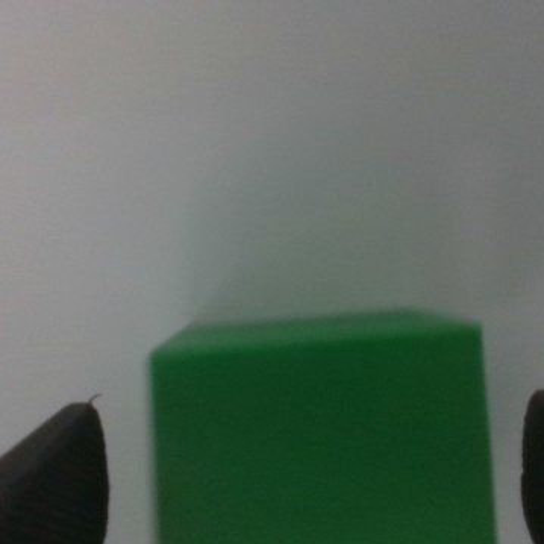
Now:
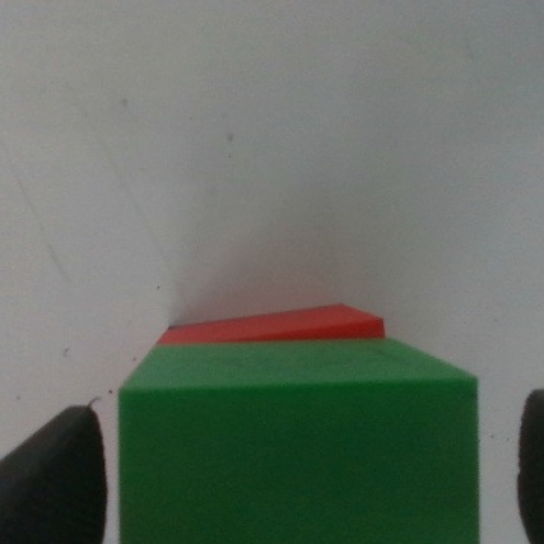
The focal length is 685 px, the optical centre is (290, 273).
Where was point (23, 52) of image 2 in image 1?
out of view
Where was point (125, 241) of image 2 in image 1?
out of view
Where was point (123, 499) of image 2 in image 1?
moved
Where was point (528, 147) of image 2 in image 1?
out of view
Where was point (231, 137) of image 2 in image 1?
out of view
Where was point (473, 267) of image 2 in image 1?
out of view
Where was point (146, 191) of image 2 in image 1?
out of view
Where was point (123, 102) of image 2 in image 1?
out of view
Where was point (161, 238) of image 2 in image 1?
out of view
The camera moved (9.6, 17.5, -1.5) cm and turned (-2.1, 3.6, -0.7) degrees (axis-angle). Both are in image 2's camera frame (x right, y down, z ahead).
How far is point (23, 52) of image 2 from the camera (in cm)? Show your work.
Same point in image 1: out of view, so can't triangulate
Estimated depth ≈ 18.4 cm
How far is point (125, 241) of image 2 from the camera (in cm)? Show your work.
Same point in image 1: out of view, so can't triangulate
Estimated depth ≈ 18.9 cm
